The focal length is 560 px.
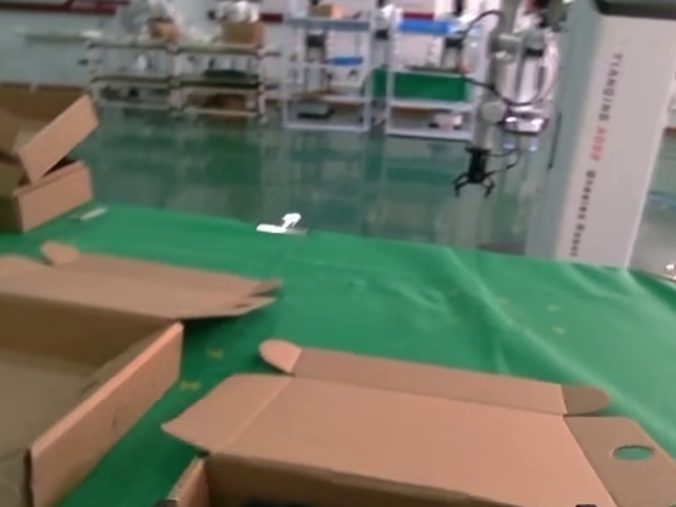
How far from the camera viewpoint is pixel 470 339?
1.883 feet

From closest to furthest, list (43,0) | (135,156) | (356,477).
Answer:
(356,477) < (135,156) < (43,0)

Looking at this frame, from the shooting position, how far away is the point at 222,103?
565.3cm

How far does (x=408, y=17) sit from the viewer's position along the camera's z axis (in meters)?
5.42

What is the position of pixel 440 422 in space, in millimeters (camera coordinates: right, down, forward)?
(78, 128, 415)

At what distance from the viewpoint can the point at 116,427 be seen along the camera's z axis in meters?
0.38

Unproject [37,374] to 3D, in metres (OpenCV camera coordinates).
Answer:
(-0.250, 0.102, 0.467)

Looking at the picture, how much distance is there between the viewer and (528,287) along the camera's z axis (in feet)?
2.31

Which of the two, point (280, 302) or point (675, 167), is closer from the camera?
point (280, 302)

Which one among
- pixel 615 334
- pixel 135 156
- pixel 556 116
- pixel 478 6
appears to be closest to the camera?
pixel 615 334

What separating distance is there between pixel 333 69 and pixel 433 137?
1138 mm

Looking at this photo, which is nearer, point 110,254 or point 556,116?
point 110,254

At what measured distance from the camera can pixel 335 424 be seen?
1.283 feet

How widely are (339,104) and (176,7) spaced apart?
1.99 metres

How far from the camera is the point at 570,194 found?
1.49 meters

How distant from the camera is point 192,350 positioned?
1.725 feet

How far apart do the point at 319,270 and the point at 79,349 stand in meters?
0.32

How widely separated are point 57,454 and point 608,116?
1.49 metres

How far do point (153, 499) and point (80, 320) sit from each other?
0.19 meters

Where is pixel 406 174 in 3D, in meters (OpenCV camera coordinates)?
(0.513, -0.580, 4.201)

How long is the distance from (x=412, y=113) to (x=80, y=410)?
5176 millimetres

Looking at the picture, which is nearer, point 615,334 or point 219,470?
point 219,470

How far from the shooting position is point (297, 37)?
210.93 inches
